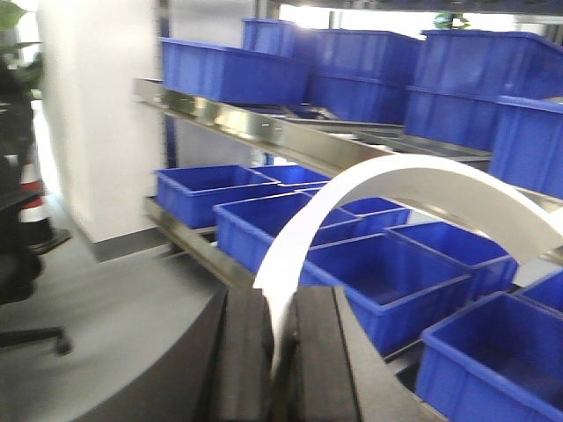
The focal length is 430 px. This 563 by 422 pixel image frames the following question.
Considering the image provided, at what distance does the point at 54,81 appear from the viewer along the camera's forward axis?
220.6cm

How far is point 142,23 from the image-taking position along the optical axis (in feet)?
6.59

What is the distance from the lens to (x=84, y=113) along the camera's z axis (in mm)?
1959

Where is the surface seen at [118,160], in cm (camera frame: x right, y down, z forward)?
(-72.5, -14.9, 209.7)

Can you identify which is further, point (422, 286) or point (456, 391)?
point (422, 286)

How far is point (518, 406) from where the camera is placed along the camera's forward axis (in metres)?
0.84

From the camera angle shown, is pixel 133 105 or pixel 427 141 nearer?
pixel 427 141

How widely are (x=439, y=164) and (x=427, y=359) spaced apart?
919 mm

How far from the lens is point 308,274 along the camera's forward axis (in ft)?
3.98

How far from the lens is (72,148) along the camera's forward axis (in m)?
2.15

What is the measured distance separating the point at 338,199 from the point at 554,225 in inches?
4.11

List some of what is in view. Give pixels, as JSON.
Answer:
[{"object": "white band", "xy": [423, 180]}]

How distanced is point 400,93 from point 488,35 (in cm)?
59.8

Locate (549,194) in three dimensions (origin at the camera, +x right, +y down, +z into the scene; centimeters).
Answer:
(48.0, 0.5, 75.6)

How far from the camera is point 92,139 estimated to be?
2006 mm

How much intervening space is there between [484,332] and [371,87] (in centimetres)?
86.3

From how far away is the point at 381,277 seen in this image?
1.65 meters

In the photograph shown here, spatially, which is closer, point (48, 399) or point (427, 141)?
point (427, 141)
